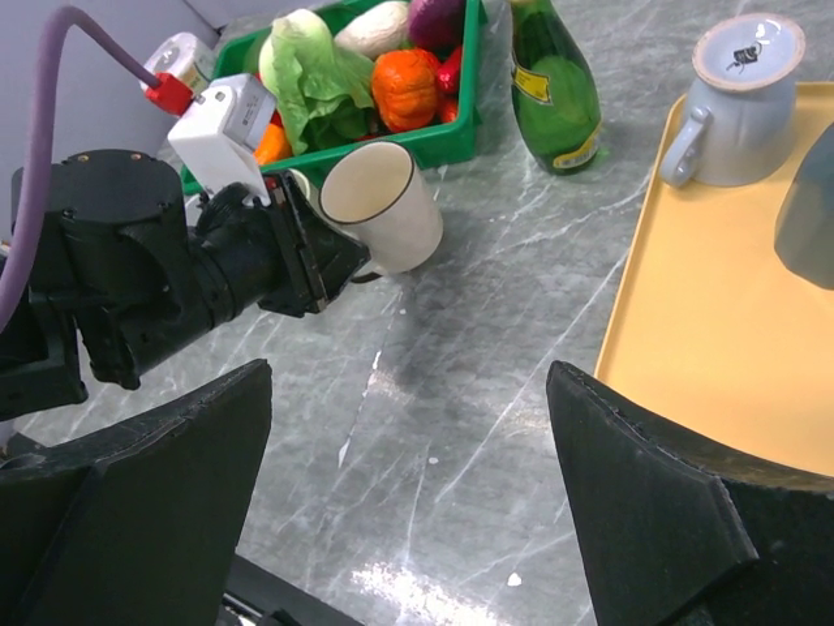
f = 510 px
If something struck the mug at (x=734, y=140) on its left as seen in the photo, would the mug move toward the edge or the middle of the frame? the edge
If you had to nudge the mug out of the gripper's reach, which direction, left or right, in the camera frame would you nudge it? right
